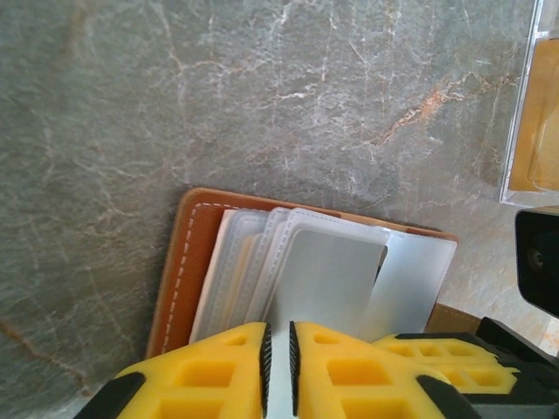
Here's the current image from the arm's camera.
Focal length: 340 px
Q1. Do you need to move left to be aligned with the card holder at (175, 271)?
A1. Yes

